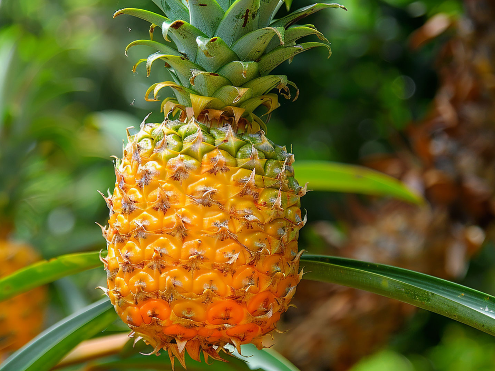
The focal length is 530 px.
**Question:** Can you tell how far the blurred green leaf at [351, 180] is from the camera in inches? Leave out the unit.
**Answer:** 15.3

